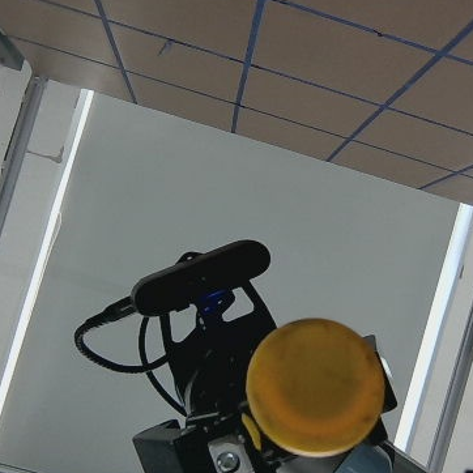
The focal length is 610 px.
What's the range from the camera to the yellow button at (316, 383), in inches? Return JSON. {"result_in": 6.6}
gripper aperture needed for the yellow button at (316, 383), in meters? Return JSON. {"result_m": 0.038}
